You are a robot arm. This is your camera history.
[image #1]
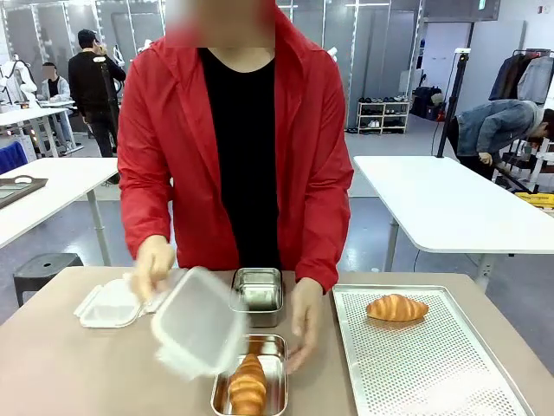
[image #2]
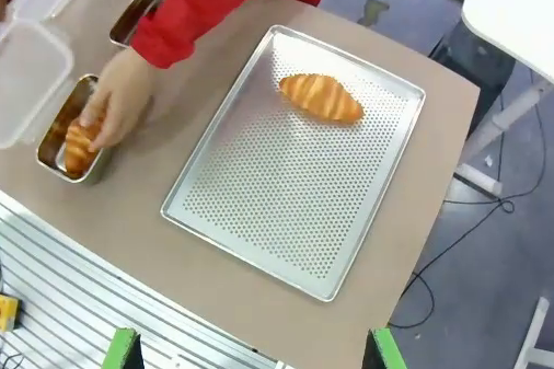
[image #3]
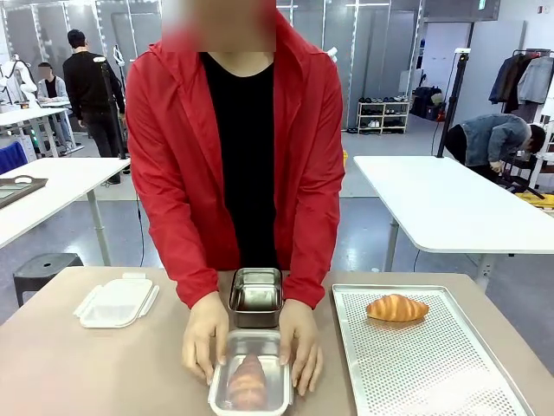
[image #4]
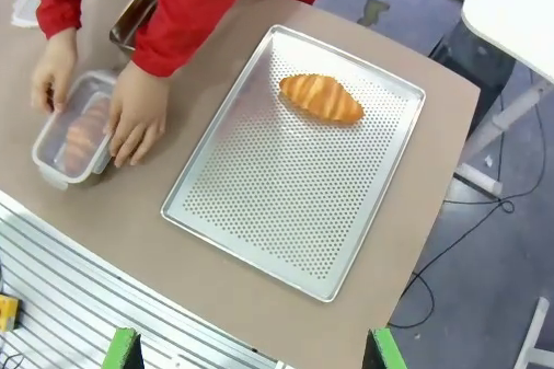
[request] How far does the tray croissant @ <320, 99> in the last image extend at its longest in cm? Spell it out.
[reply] Thirteen centimetres.
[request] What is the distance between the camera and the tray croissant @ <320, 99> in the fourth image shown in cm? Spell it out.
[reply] Sixty-one centimetres.
